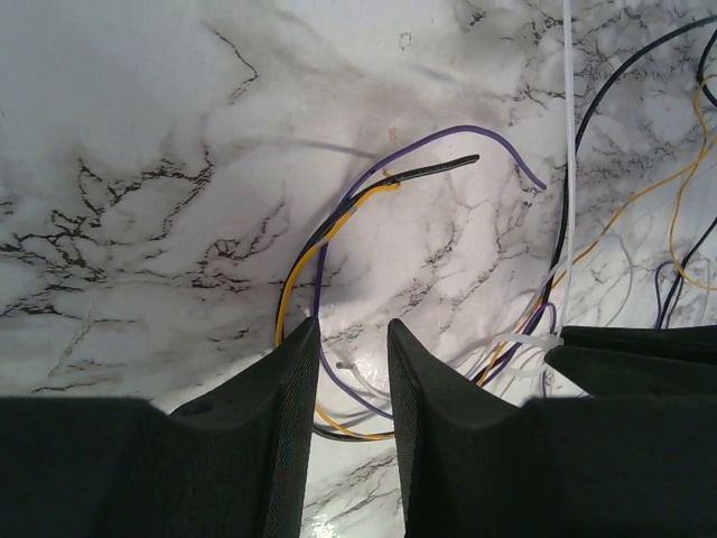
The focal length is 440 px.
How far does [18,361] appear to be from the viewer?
0.105m

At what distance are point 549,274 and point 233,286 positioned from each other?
0.171 m

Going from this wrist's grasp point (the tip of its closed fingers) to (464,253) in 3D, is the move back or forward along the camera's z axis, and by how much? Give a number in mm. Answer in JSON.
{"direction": "forward", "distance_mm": 36}

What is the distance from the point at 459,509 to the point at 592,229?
222mm

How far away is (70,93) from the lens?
0.305ft

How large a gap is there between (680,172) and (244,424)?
1.082 ft

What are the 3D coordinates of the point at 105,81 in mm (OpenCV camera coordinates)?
(-56, -42, 96)

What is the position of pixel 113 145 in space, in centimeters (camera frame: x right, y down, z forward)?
(-5.7, -2.9, 10.1)

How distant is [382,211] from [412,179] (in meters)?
0.016

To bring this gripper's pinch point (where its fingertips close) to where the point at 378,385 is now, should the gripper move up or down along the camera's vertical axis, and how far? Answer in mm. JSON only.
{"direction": "down", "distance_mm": 30}

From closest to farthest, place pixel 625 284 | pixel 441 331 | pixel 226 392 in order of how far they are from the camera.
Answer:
pixel 226 392, pixel 441 331, pixel 625 284

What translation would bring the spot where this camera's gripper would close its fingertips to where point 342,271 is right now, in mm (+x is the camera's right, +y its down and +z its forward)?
(1, -17, 2)

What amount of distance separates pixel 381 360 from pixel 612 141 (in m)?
0.165

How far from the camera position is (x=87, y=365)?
4.51 inches

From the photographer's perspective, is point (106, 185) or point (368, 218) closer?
point (106, 185)

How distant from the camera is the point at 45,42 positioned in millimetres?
88

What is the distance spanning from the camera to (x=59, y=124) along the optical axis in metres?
0.094

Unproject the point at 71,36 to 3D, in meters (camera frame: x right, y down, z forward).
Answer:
(-0.060, -0.049, 0.090)

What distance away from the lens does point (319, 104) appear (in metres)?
0.127

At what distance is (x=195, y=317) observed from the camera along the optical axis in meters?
0.127

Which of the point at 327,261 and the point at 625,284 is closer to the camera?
the point at 327,261

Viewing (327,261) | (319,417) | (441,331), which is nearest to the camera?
(327,261)

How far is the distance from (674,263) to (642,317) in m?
0.048

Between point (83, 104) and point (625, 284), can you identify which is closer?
point (83, 104)

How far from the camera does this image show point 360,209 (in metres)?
0.147

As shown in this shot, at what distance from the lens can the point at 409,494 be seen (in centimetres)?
9.8

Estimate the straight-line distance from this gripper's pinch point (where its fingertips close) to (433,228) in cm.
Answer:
5.3
